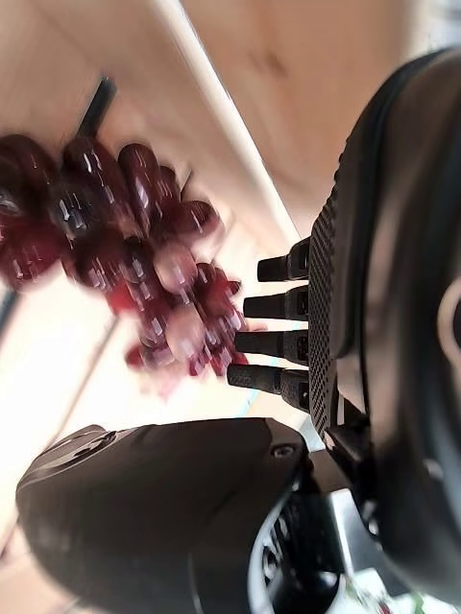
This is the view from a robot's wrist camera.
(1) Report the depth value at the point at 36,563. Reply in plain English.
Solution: As far as I can tell, the point at 36,563 is 7.3 cm from the camera.
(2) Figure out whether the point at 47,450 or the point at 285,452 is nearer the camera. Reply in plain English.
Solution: Weighing the point at 285,452 against the point at 47,450 for camera distance, the nearer is the point at 285,452.
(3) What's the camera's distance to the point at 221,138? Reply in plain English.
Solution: From where the picture was taken, the point at 221,138 is about 16.5 cm away.
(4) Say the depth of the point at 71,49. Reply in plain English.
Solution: The distance from the camera to the point at 71,49 comes out to 13.8 cm.
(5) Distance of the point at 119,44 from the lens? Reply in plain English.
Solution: Relative to the camera, the point at 119,44 sits at a depth of 13.3 cm.
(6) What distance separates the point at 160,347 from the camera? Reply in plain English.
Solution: The distance from the camera to the point at 160,347 comes out to 18.1 cm.
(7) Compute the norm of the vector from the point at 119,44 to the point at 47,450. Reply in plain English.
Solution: Measured in 3D, the distance from the point at 119,44 to the point at 47,450 is 17.9 cm.
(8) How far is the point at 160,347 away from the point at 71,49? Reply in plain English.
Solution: The 3D distance between the point at 160,347 and the point at 71,49 comes to 15.8 cm.
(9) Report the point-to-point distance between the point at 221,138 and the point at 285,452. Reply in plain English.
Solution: The point at 221,138 and the point at 285,452 are 16.8 cm apart.
